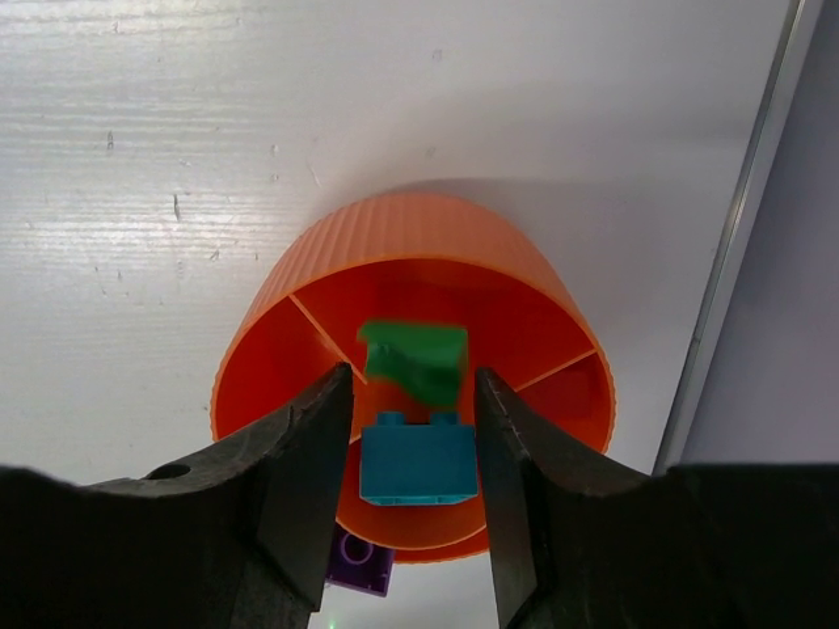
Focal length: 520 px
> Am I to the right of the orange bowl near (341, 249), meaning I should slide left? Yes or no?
yes
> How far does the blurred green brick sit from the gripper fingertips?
That's about 10 mm.
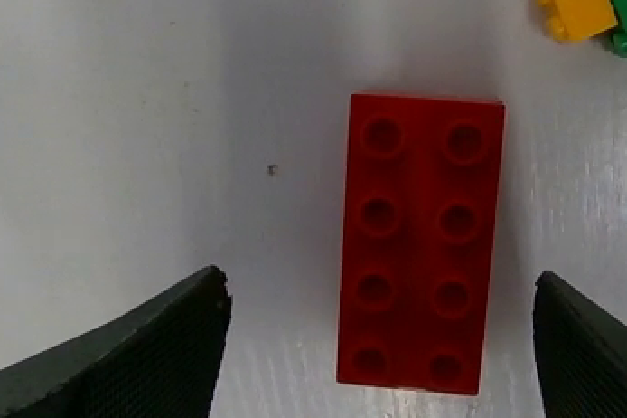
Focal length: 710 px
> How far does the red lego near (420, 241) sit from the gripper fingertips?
That's about 13 mm.
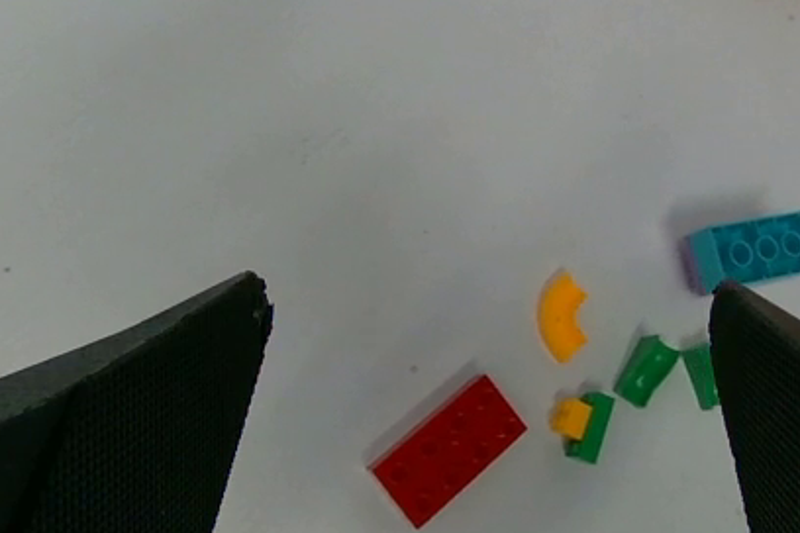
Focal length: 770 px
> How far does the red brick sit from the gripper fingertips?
That's about 202 mm.
